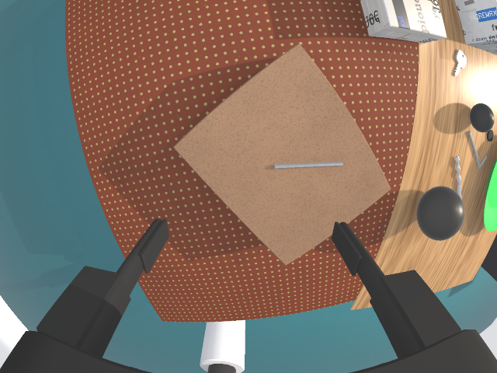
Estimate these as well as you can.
In this wrist-cam shot, is the driver bit at column 308, row 165 right of the fingers? Answer: yes
Which way is the hex key at column 475, row 152, left or right of the gripper jaws? Answer: right
What planar nudge makes the fingers point straight at the key at column 460, row 61? Spell it out. Answer: right twenty-seven centimetres, up fifteen centimetres
From the jaws, how far left or right is the ball at column 440, row 213? Spell it out. Answer: right twenty-one centimetres
Am I, at my fingertips, closer than 50 centimetres to the drill bit at column 458, row 176? Answer: yes
Tell me the horizontal and vertical moves to align the end effector with the box at column 286, row 133. Spell it out. Answer: right three centimetres, up four centimetres
What's the left-right and up-down distance between where the gripper is pointing and the key at column 490, row 135? Spell it out. Answer: right thirty-seven centimetres, up six centimetres
